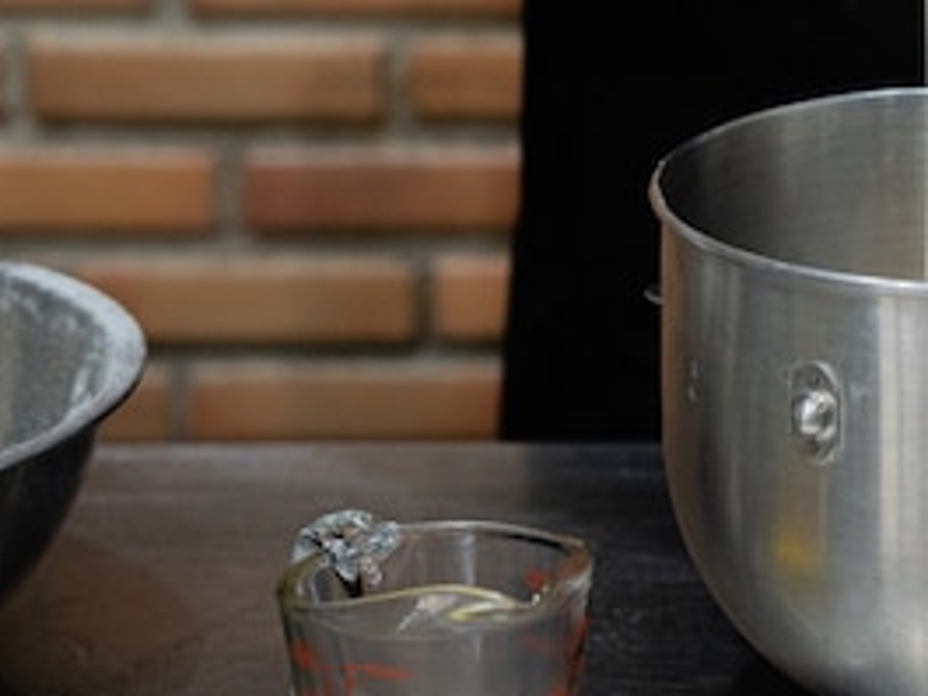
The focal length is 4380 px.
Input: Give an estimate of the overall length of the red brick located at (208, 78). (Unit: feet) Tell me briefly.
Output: Roughly 0.7 feet.
